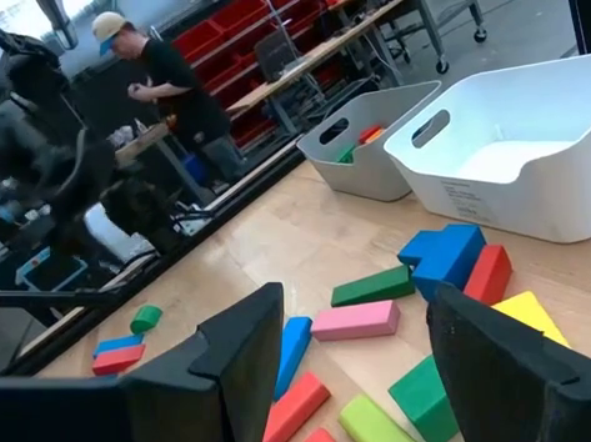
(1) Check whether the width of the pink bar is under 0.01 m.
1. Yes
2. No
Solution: 2
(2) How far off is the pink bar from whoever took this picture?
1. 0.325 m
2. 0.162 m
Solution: 1
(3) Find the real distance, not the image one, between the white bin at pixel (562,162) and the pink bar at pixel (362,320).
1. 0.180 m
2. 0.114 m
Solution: 1
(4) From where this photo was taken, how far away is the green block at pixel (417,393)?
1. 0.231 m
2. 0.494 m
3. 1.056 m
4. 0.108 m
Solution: 1
